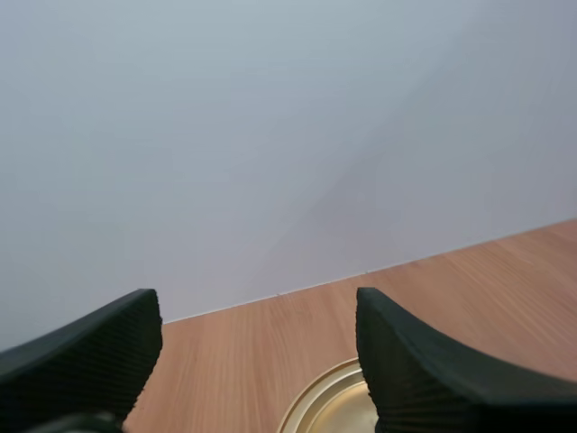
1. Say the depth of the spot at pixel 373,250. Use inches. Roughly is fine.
21 inches.
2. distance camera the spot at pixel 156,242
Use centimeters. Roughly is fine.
48 centimeters.
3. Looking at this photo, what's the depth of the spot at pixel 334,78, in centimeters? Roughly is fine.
42 centimeters.
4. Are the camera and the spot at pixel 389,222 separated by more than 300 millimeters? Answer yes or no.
Yes.
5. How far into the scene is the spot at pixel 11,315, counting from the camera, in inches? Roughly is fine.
19 inches.
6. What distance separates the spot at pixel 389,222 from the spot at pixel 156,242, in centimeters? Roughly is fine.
33 centimeters.
